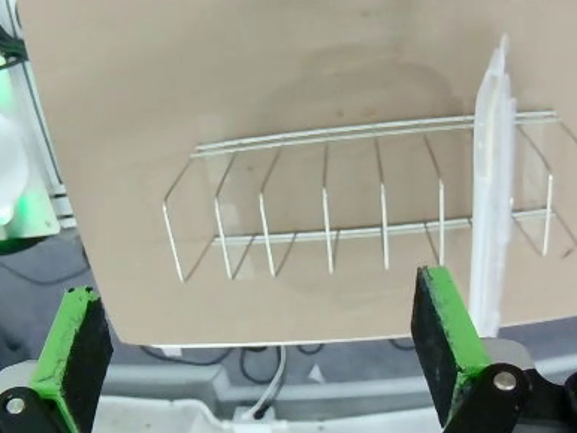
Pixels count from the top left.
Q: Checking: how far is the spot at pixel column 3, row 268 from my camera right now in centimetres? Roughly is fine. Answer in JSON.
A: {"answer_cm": 189}
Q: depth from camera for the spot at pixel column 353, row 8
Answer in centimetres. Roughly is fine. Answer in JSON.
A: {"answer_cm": 39}
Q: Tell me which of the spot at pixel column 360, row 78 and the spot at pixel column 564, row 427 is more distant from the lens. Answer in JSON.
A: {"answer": "spot at pixel column 360, row 78"}
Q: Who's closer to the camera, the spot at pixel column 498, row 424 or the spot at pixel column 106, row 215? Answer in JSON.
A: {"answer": "spot at pixel column 498, row 424"}
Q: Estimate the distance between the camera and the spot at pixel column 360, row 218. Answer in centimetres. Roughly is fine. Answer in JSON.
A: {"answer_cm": 46}
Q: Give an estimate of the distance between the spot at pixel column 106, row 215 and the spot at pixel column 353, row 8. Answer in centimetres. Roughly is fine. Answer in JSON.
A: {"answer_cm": 30}
